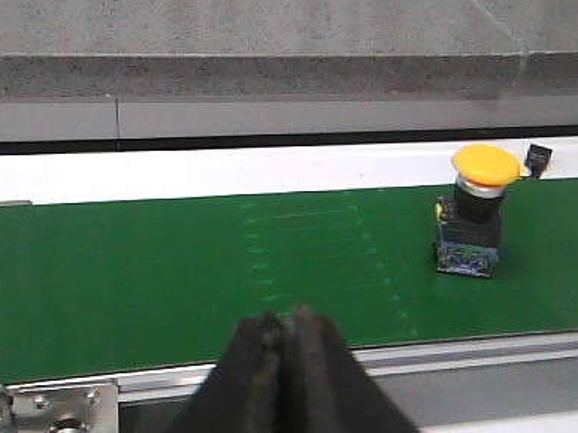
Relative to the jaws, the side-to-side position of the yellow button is 12.7 cm right.
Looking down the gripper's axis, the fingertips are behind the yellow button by 32.4 cm.
